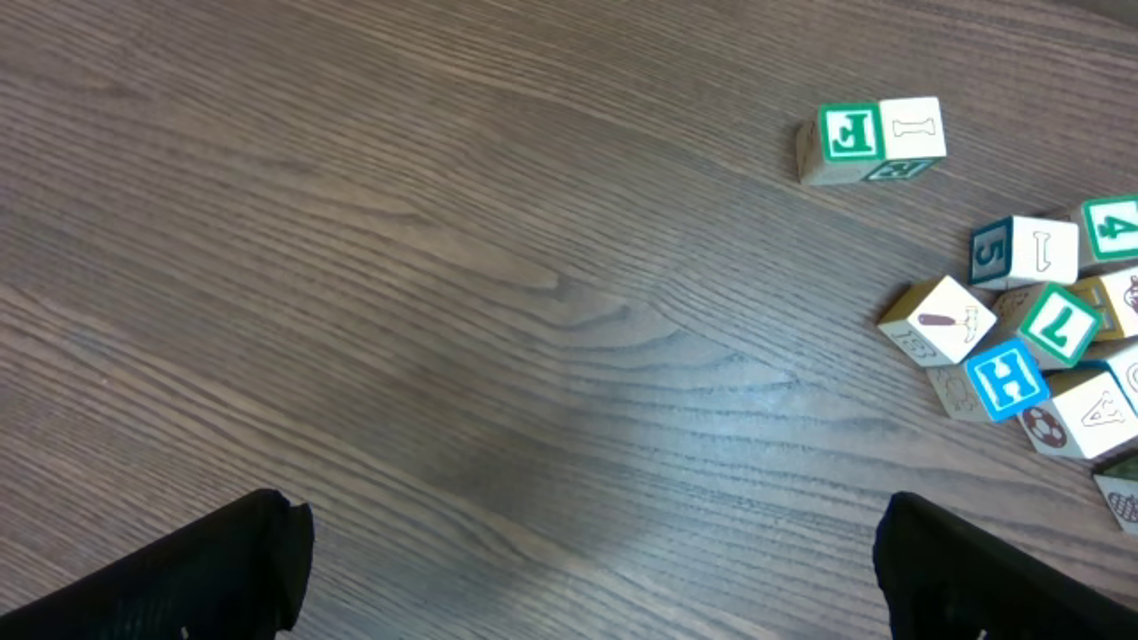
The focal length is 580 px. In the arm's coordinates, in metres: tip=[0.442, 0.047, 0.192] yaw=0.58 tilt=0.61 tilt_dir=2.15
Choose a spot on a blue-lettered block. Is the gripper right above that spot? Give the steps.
Blue-lettered block: pixel (1005, 376)
Spot straight below the gripper: (565, 449)
Error right in the image ≈ 0.200 m
Error up in the image ≈ 0.037 m
Image right, in the arm's axes = (cos(yaw), sin(yaw)) = (cos(0.58), sin(0.58)) = (0.836, 0.548)
Image up, in the arm's axes = (-sin(yaw), cos(yaw)) = (-0.548, 0.836)
Move = error right × image right + error up × image up = 0.200 × (0.836, 0.548) + 0.037 × (-0.548, 0.836) = (0.147, 0.141) m
Goal = tip + move = (0.442, 0.047) + (0.147, 0.141) = (0.589, 0.188) m
Distance to move = √(0.147² + 0.141²) = 0.204 m
Lined up (within 0.02 m)? 0.204 ≥ 0.02, so no
